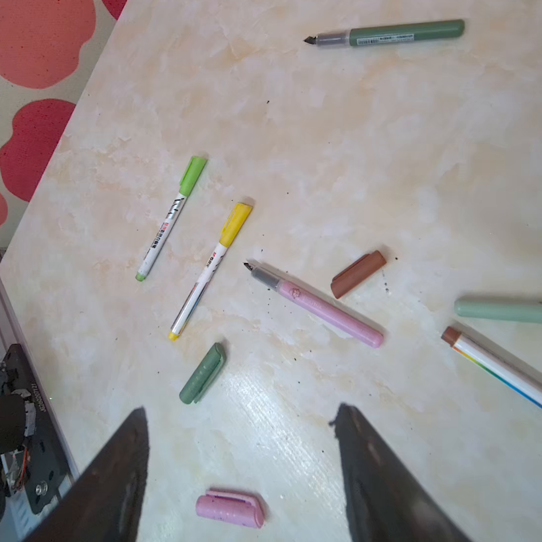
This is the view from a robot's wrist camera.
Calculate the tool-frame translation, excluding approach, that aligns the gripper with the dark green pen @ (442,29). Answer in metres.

0.144 metres right, 0.104 metres up.

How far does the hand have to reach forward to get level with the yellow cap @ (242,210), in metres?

~0.214 metres.

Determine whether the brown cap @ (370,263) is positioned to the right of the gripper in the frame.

Yep.

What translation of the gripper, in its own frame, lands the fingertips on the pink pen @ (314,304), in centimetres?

5.6 centimetres right, 6.7 centimetres down, 13.7 centimetres forward.

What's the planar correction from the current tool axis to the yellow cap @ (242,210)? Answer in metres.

0.003 metres right, 0.027 metres down.

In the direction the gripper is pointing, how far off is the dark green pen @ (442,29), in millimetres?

~206 millimetres.

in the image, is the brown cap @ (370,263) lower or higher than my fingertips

Higher.

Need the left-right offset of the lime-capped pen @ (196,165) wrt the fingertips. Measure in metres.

0.044 metres left.

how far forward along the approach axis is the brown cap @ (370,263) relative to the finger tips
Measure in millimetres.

~135 millimetres.

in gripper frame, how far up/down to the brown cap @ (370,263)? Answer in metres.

0.032 metres down.

